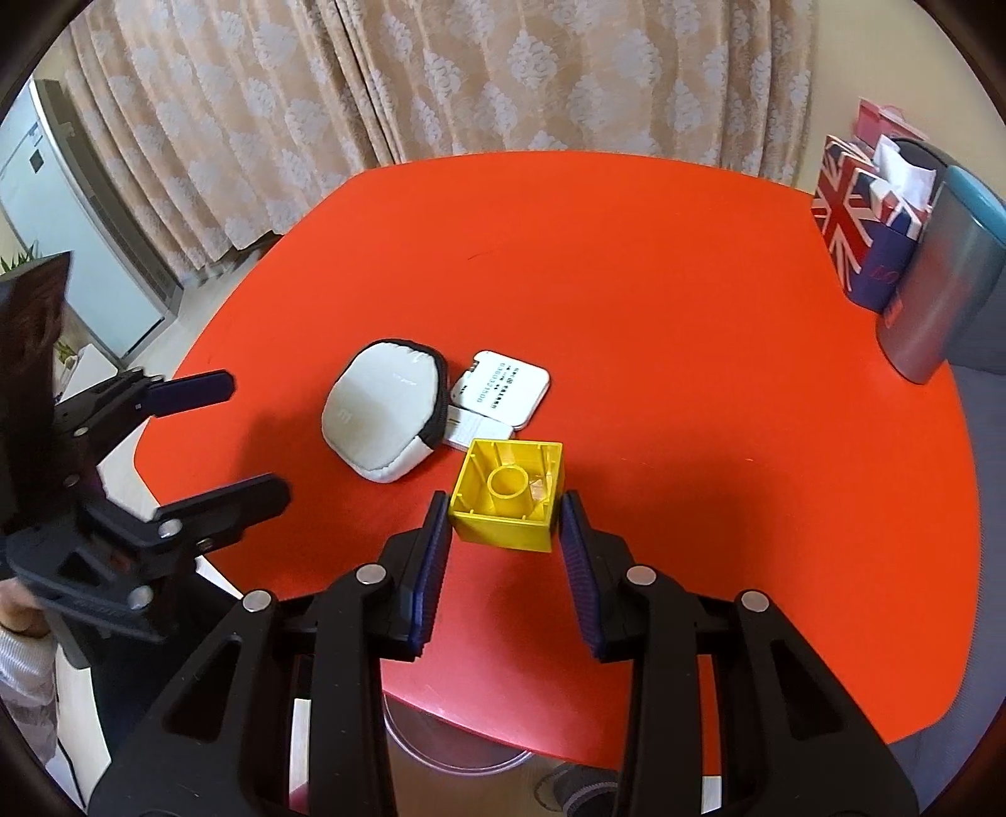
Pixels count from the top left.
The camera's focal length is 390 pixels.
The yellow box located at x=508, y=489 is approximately three centimetres in width.
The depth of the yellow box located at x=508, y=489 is twelve centimetres.
